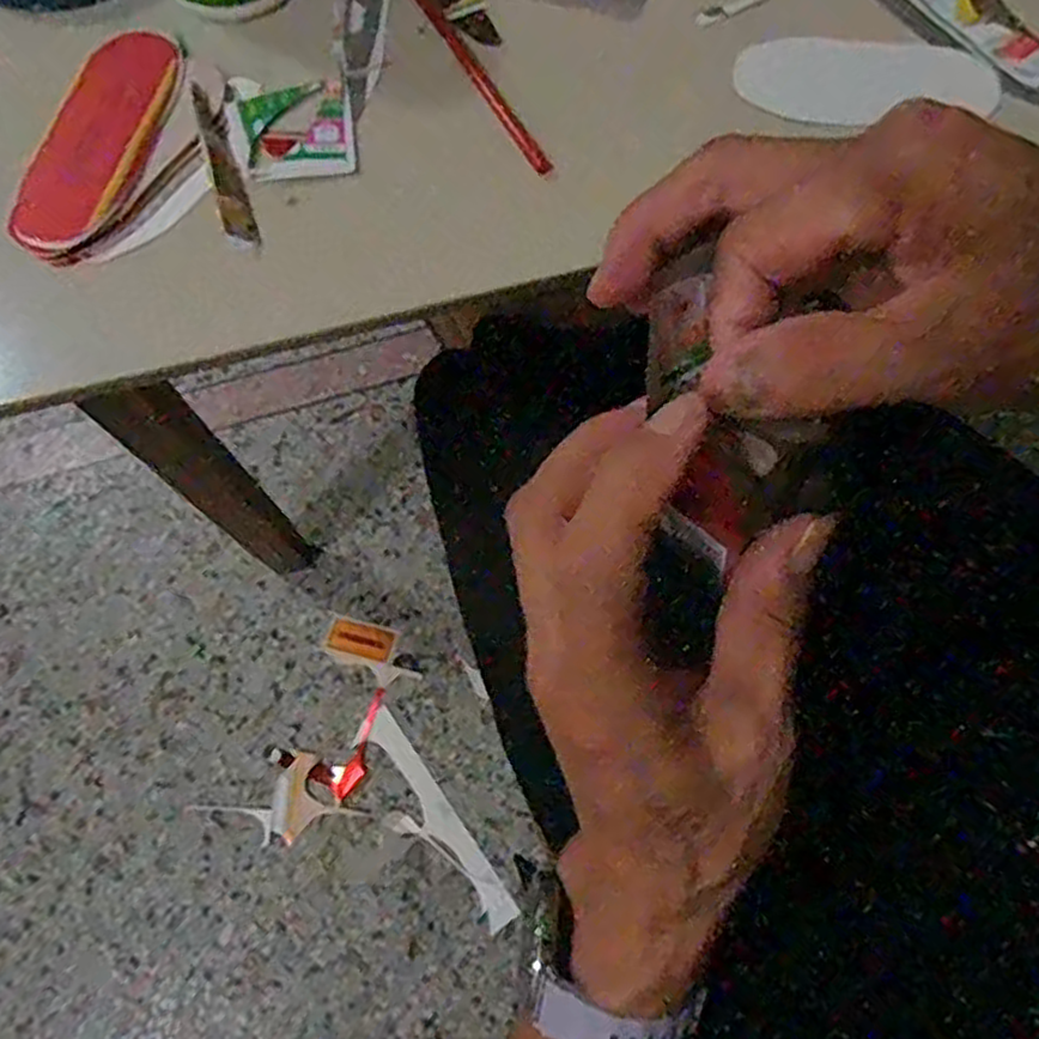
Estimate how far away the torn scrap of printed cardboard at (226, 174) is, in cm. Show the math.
Edges: (197, 82), (245, 243)
Actual span ≈ 7.7 cm
Span in the image = √((245 − 197)² + (243 − 82)²) = 168 px
Focal length ≈ 780 px
Depth = focal length × actual span / span in the image = 780 × 7.7 / 168 = 35.8 cm
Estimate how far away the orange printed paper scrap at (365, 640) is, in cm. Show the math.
Edges: (326, 633), (395, 649)
Actual span ≈ 8.9 cm
Span in the image = √((395 − 326)² + (649 − 633)²) = 71 px
Depth = focal length × actual span / span in the image = 780 × 8.9 / 71 = 97.8 cm
